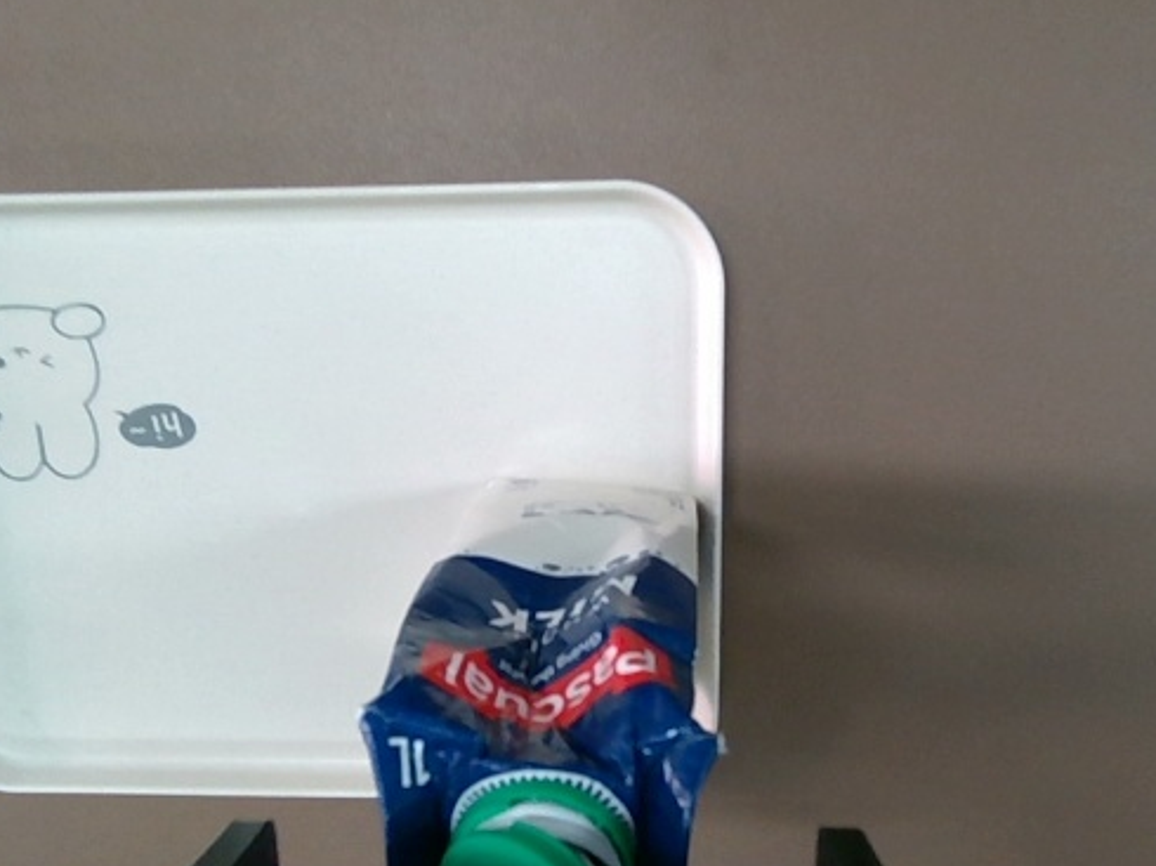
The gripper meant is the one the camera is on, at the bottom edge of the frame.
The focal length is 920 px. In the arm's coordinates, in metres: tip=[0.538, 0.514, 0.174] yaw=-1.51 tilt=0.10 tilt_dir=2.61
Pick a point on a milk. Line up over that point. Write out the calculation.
Milk: pixel (541, 683)
Going straight down, the gripper lands at: (556, 850)
Gap right in the picture: about -0.003 m
Gap up in the picture: about 0.028 m
Picture right, in the arm's axes = (cos(yaw), sin(yaw)) = (cos(-1.51), sin(-1.51)) = (0.061, -0.998)
Picture up, in the arm's axes = (-sin(yaw), cos(yaw)) = (0.998, 0.061)
Move = gap right * picture right + gap up * picture up = -0.003 * (0.061, -0.998) + 0.028 * (0.998, 0.061) = (0.028, 0.005) m
New position = tip + move = (0.538, 0.514) + (0.028, 0.005) = (0.566, 0.519) m
Distance to move = sqrt(0.028^2 + 0.005^2) = 0.028 m
Already lined up (within 0.02 m)? 0.028 >= 0.02, so no
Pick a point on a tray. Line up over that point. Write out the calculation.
Tray: pixel (281, 562)
Going straight down, the gripper lands at: (556, 850)
Gap right in the picture: about -0.121 m
Gap up in the picture: about 0.009 m
Picture right, in the arm's axes = (cos(yaw), sin(yaw)) = (cos(-1.51), sin(-1.51)) = (0.061, -0.998)
Picture up, in the arm's axes = (-sin(yaw), cos(yaw)) = (0.998, 0.061)
Move = gap right * picture right + gap up * picture up = -0.121 * (0.061, -0.998) + 0.009 * (0.998, 0.061) = (0.002, 0.121) m
New position = tip + move = (0.538, 0.514) + (0.002, 0.121) = (0.540, 0.635) m
Distance to move = sqrt(0.002^2 + 0.121^2) = 0.121 m
Already lined up (within 0.02 m)? 0.121 >= 0.02, so no
